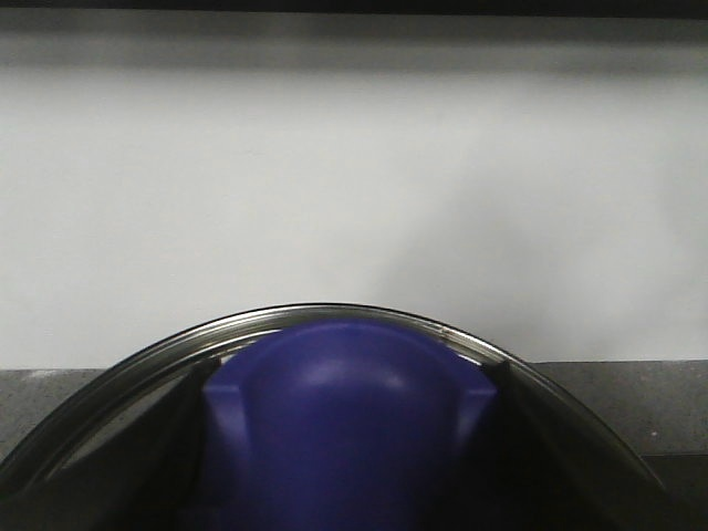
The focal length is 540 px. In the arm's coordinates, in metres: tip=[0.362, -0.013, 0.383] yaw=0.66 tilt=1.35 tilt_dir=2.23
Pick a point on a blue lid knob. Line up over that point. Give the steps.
Blue lid knob: pixel (349, 420)
Spot straight below the gripper: (352, 398)
Offset right in the image ≈ -0.001 m
Offset up in the image ≈ -0.007 m
Image right, in the arm's axes = (cos(yaw), sin(yaw)) = (cos(0.66), sin(0.66)) = (0.790, 0.613)
Image up, in the arm's axes = (-sin(yaw), cos(yaw)) = (-0.613, 0.790)
Move = offset right · image right + offset up · image up = -0.001 · (0.790, 0.613) + (-0.007) · (-0.613, 0.790) = (0.004, -0.006) m
Target = tip + move = (0.362, -0.013) + (0.004, -0.006) = (0.366, -0.019) m
Length of the move = √(0.004² + (-0.006)²) = 0.007 m
Lined up before the move (within 0.02 m)? 0.007 < 0.02, so yes
